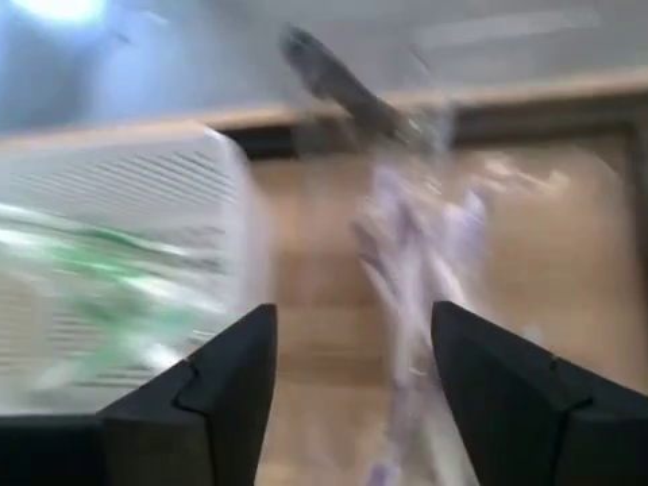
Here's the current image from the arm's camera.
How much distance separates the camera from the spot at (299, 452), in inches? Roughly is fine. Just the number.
9
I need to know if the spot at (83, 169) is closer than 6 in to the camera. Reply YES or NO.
NO
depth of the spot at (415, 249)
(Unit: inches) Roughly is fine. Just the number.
9
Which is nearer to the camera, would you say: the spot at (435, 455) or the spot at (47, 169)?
spot at (435, 455)
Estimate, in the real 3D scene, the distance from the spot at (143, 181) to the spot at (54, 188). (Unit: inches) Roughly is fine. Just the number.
2
